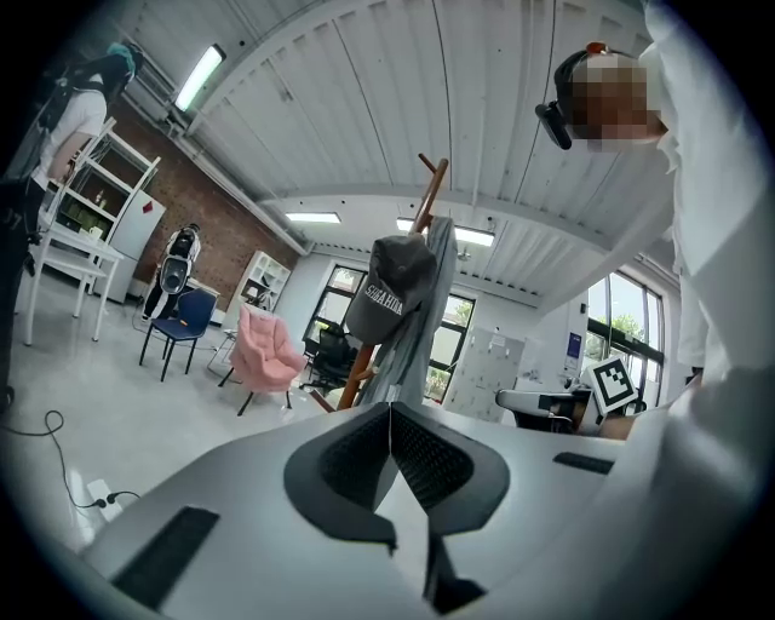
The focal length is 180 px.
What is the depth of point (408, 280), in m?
0.39
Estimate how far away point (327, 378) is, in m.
2.67
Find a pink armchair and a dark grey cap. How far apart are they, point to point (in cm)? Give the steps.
Pink armchair: at (262, 365), depth ~ 129.4 cm
Dark grey cap: at (402, 265), depth ~ 37.0 cm
Offset in the image plane ~ 119.1 cm
Depth offset = 129.4 - 37.0 = 92.4 cm
Distance = sqrt(offset in the image plane**2 + depth offset**2) = sqrt(119.1**2 + 92.4**2) = 150.7 cm
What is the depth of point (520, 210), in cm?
158.8
